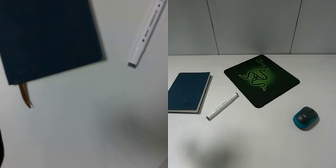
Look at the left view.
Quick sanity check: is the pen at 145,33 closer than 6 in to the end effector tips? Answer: no
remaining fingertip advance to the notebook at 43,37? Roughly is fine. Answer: 23 cm
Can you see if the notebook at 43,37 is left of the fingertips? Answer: yes
